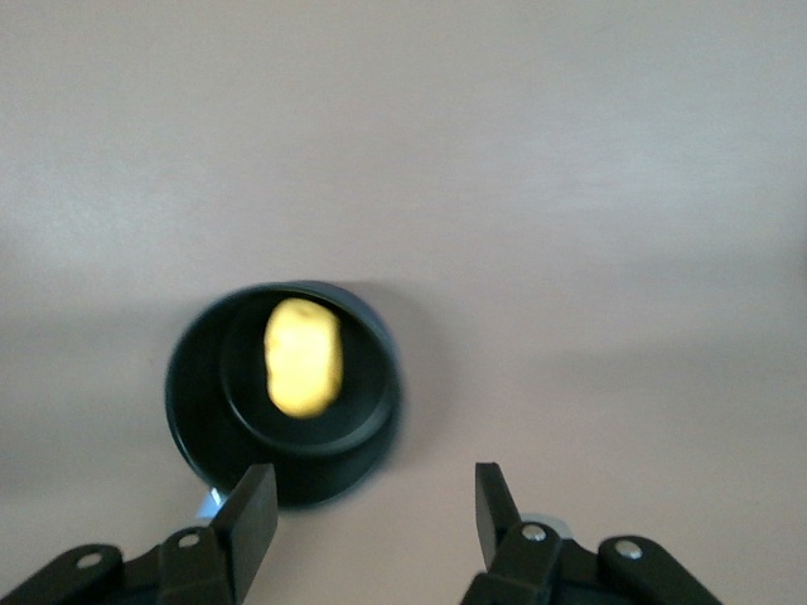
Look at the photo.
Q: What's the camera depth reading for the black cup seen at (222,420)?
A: 41.0 cm
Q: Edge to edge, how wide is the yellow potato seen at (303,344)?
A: 6.1 cm
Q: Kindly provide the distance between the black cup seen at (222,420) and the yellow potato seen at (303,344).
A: 10.2 cm
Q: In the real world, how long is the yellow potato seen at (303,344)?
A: 9.5 cm
